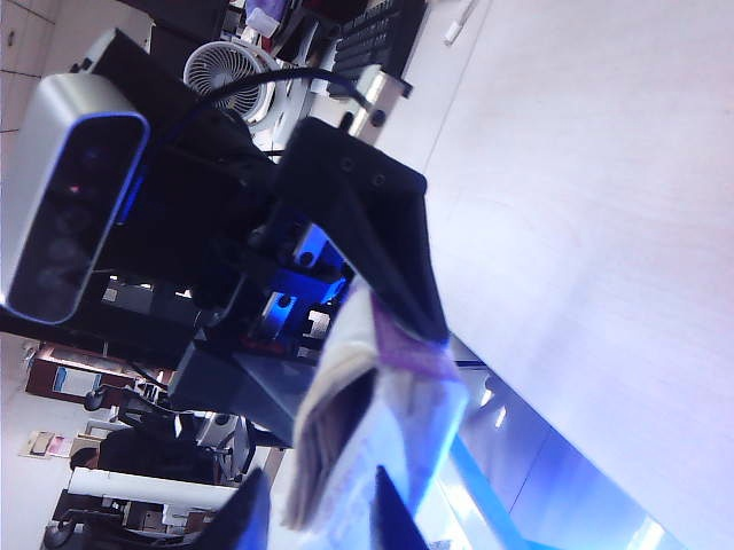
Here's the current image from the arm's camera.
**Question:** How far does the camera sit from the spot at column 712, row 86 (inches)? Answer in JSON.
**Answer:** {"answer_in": 10.3}

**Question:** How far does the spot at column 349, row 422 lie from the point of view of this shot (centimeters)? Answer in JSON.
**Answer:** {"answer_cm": 12.3}

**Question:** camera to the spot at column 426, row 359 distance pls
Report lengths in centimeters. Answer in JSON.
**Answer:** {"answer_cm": 13.2}

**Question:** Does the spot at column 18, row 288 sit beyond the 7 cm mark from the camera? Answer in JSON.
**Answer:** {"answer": true}

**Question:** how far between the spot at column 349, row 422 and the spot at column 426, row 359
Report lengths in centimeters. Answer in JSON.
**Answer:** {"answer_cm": 2.5}

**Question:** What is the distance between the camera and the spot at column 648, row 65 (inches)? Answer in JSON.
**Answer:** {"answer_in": 12.1}

